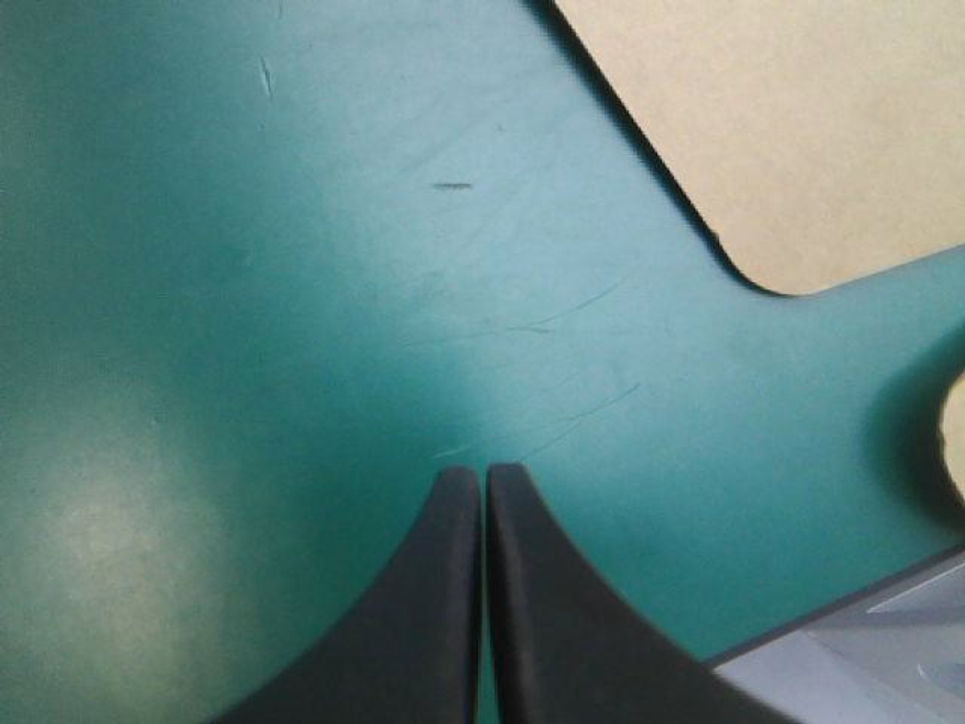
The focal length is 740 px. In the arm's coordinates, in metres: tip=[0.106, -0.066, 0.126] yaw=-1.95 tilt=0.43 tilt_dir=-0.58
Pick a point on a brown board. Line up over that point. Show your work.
Brown board: at (805, 121)
Where the gripper would land: (460, 471)
Error right in the image ≈ 0.089 m
Error up in the image ≈ 0.085 m
Image right, in the arm's axes = (cos(yaw), sin(yaw)) = (cos(-1.95), sin(-1.95)) = (-0.370, -0.929)
Image up, in the arm's axes = (-sin(yaw), cos(yaw)) = (0.929, -0.370)
Move = error right × image right + error up × image up = 0.089 × (-0.370, -0.929) + 0.085 × (0.929, -0.370) = (0.046, -0.114) m
New position = tip + move = (0.106, -0.066) + (0.046, -0.114) = (0.152, -0.180) m
Length of the move = √(0.046² + (-0.114)²) = 0.123 m
Lined up before the move (within 0.02 m)? 0.123 ≥ 0.02, so no
